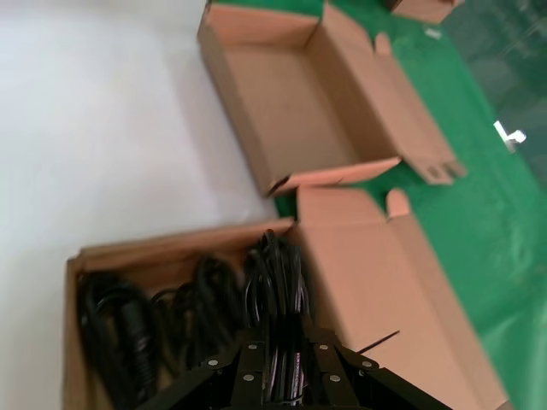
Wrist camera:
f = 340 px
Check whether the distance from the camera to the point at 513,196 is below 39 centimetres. No
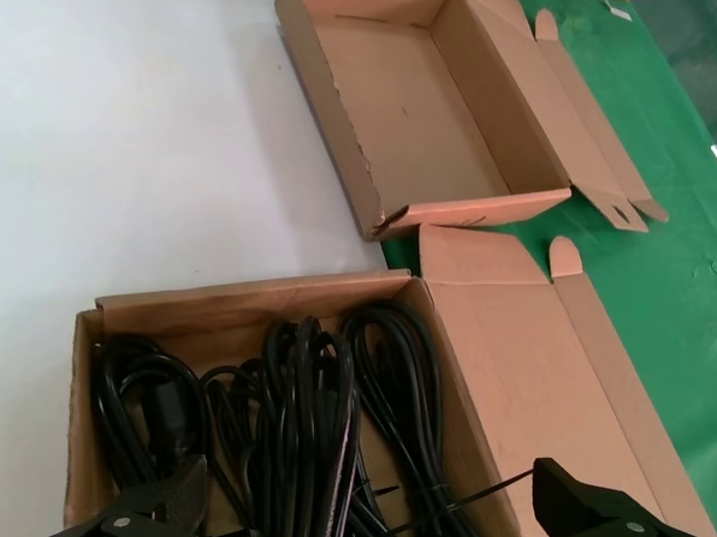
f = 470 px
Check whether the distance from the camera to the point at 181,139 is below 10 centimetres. No
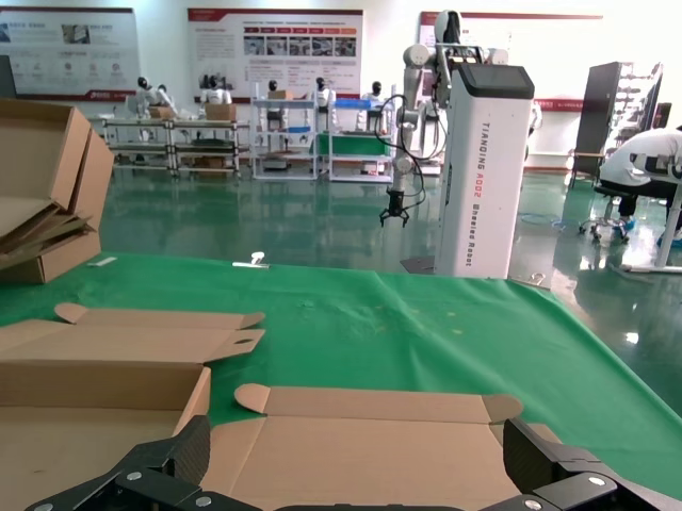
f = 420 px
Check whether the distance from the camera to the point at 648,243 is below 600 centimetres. Yes
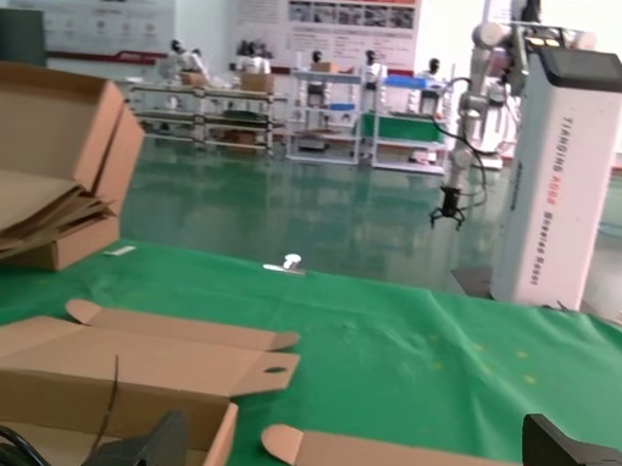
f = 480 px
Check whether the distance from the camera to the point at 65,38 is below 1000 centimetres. Yes
